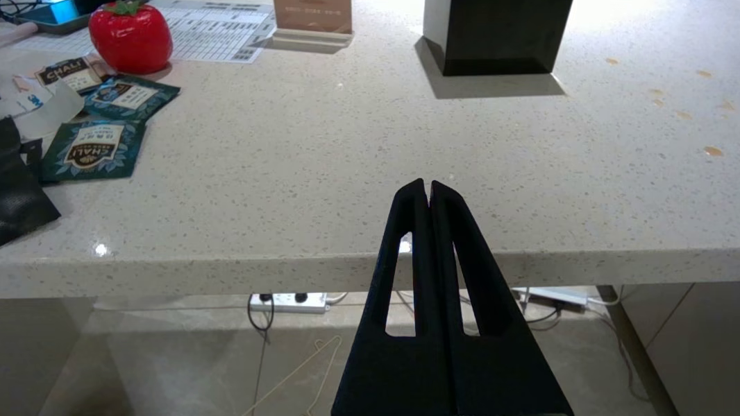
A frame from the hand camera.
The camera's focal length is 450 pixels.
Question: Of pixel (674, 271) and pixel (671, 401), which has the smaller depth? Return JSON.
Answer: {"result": "pixel (674, 271)"}

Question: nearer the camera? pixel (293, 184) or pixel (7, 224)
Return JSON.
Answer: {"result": "pixel (7, 224)"}

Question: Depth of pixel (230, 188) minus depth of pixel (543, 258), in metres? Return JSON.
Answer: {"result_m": 0.059}

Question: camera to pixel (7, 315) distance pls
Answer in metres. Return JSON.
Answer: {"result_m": 1.032}

